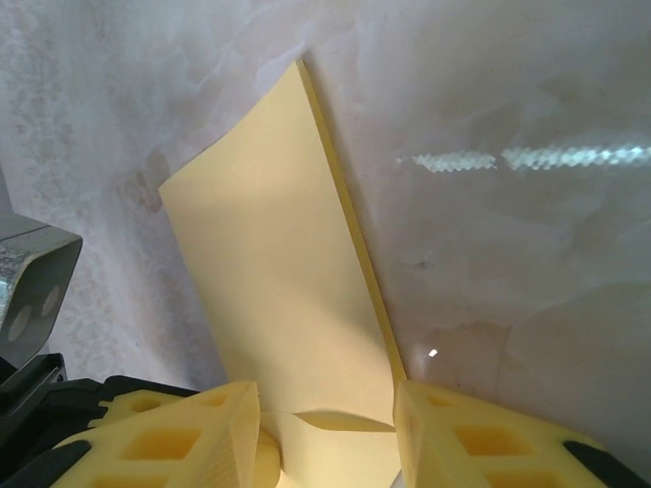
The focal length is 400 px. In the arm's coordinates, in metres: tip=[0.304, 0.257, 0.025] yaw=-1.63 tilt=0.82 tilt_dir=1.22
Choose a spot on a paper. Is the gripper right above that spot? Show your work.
Paper: at (275, 275)
Spot straight below the gripper: (372, 373)
Offset right in the image: about -0.039 m
Offset up in the image: about 0.018 m
Image right, in the arm's axes = (cos(yaw), sin(yaw)) = (cos(-1.63), sin(-1.63)) = (-0.059, -0.998)
Image up, in the arm's axes = (-sin(yaw), cos(yaw)) = (0.998, -0.059)
Move = offset right * image right + offset up * image up = -0.039 * (-0.059, -0.998) + 0.018 * (0.998, -0.059) = (0.020, 0.038) m
Goal = tip + move = (0.304, 0.257) + (0.020, 0.038) = (0.324, 0.295) m
Length of the move = sqrt(0.020^2 + 0.038^2) = 0.043 m
Lined up (within 0.02 m)? 0.043 >= 0.02, so no
